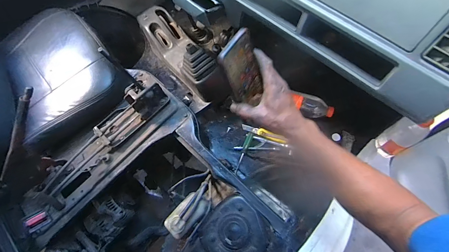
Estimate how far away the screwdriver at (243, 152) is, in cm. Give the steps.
Edge pixels: (252, 132), (234, 172)
Actual span across the line of sight ≈ 16.1 cm
Span in pixels = √((252 - 234)² + (172 - 132)²) = 44 px
Focal length ≈ 250 px
Depth = focal length × actual span / span in pixels = 250 × 16.1 / 44 = 91.5 cm
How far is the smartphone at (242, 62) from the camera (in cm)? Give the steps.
Edge pixels: (235, 34), (254, 106)
Actual span across the line of sight ≈ 12.9 cm
Span in pixels = √((254 - 235)² + (106 - 34)²) = 74 px
Depth = focal length × actual span / span in pixels = 250 × 12.9 / 74 = 43.6 cm
